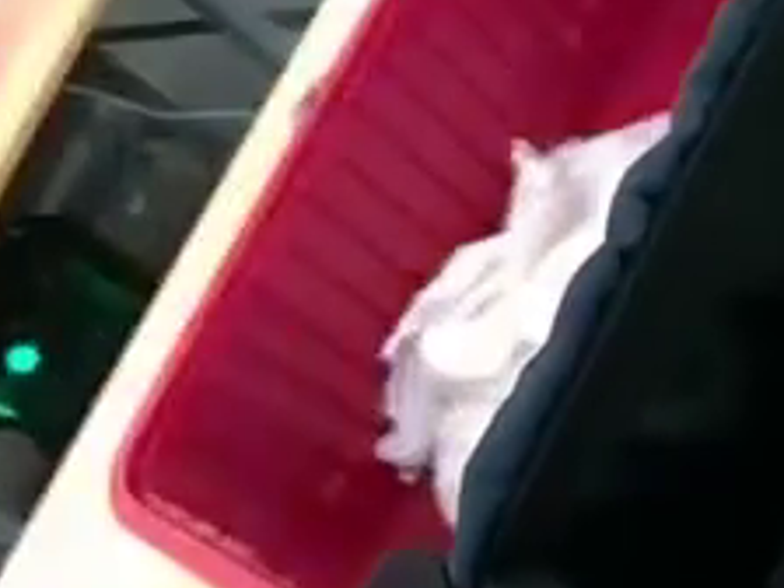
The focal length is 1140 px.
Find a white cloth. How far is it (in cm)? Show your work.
Pixel: (470, 330)
Edge pixels: (399, 468), (580, 140)
Size in pixels = sqrt((580 - 399)**2 + (468 - 140)**2) = 375 px
Physical size ~ 25.1 cm
Depth = focal length * physical size / size in pixels = 1140 * 25.1 / 375 = 76.3 cm
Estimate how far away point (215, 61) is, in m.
2.677
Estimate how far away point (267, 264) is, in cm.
70.5
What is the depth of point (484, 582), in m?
0.096
